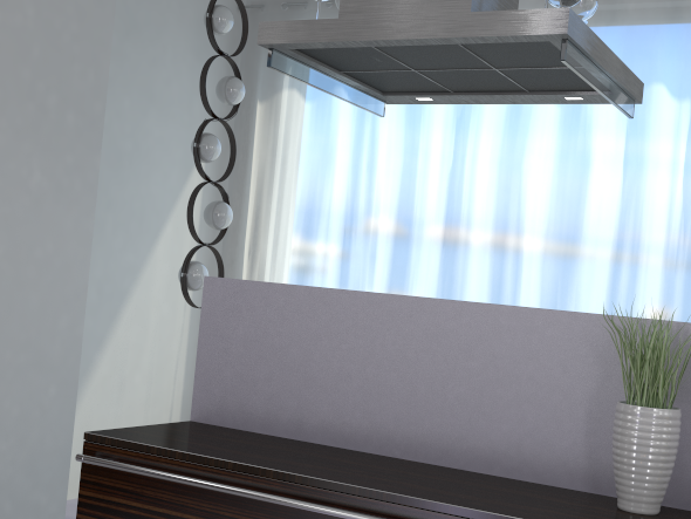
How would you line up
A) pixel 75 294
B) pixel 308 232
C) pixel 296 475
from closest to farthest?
pixel 296 475
pixel 75 294
pixel 308 232

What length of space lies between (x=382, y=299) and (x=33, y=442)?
2.04 metres

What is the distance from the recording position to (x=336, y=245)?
6300 mm

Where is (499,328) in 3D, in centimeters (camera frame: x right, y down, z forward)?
(40, 18, 273)

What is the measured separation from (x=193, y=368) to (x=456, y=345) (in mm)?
4092

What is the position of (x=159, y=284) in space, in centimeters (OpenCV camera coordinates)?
(-113, 15, 628)

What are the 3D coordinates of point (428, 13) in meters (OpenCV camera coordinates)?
(0.23, -0.70, 2.97)

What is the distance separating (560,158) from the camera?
568 cm

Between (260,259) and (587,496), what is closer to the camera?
(587,496)

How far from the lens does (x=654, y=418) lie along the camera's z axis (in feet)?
7.68

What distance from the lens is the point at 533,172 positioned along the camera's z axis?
580 cm

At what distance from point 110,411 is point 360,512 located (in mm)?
3875

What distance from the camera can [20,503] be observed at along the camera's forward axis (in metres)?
4.20

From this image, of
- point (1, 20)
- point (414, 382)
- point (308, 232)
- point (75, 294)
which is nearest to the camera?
point (414, 382)

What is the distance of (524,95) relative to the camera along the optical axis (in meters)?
3.62

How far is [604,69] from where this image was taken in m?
3.13

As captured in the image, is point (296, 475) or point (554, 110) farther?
point (554, 110)

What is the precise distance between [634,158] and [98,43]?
283cm

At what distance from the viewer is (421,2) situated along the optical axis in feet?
9.77

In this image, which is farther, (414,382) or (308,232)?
(308,232)

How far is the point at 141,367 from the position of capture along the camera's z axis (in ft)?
20.3

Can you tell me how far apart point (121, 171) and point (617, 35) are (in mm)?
2834

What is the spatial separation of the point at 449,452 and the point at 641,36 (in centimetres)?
351
